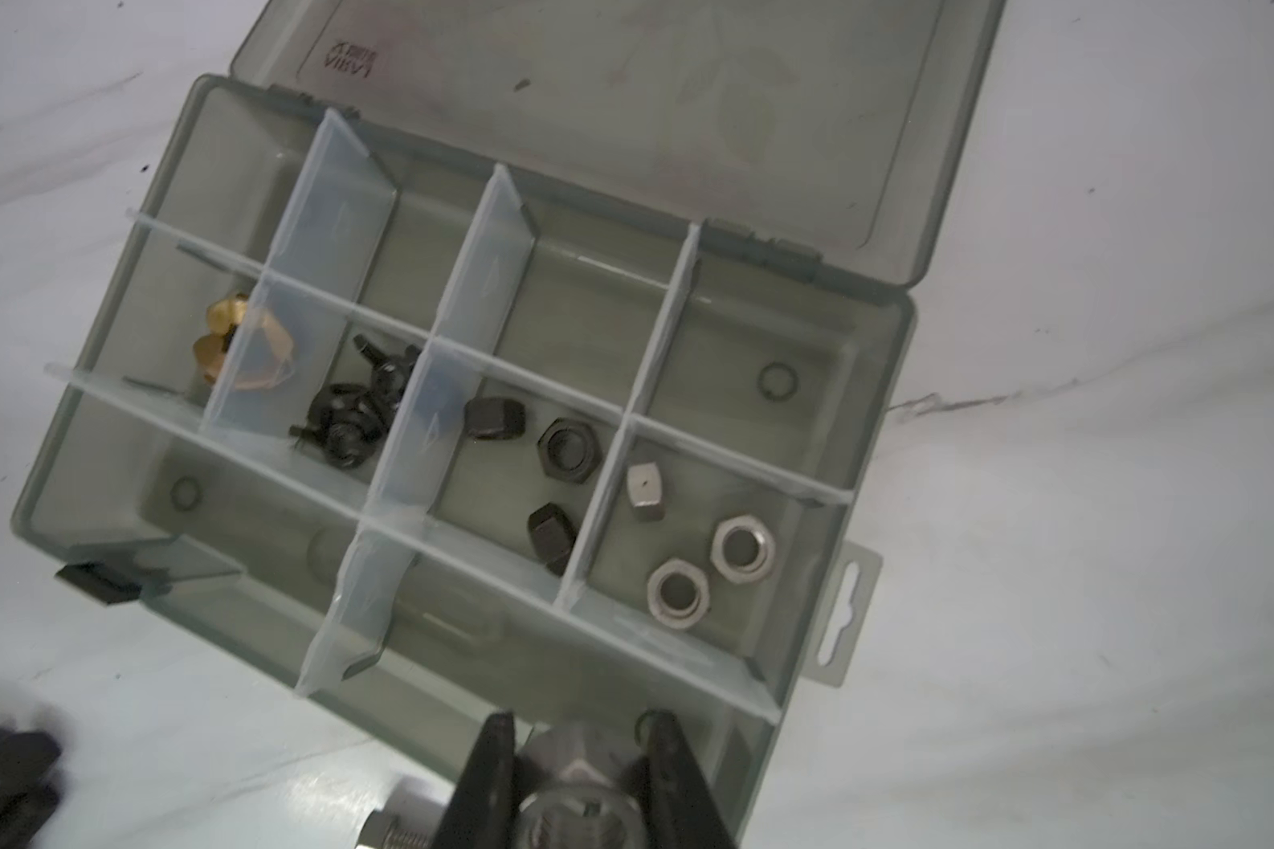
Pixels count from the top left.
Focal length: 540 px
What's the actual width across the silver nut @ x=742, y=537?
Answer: about 24 millimetres
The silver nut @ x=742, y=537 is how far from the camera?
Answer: about 214 millimetres
